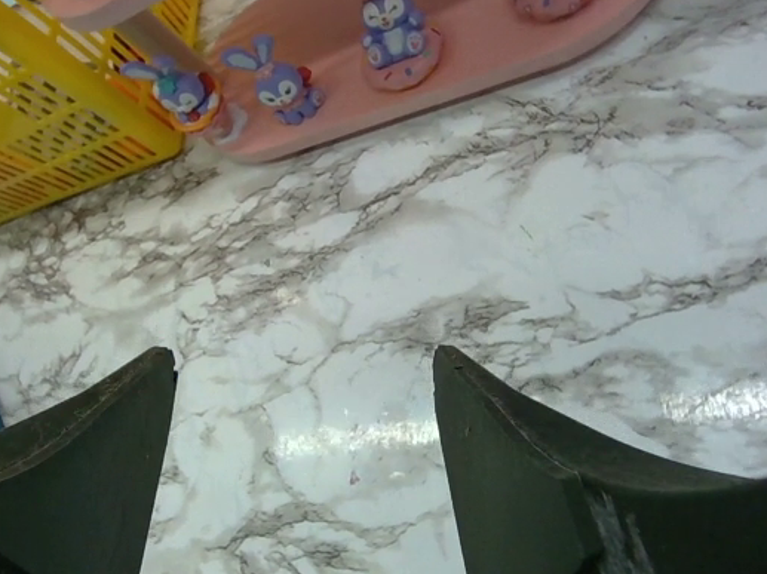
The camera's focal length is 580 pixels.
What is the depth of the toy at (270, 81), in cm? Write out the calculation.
Physical span ≈ 3.2 cm
Opposite edges: (256, 96), (288, 64)
Apparent span = sqrt((288 - 256)^2 + (96 - 64)^2) = 45 px
Distance from the camera = focal length * physical span / apparent span = 580 * 3.2 / 45 = 41.2 cm
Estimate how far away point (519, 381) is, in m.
0.341
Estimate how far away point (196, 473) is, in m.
0.439
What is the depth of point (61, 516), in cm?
8.4
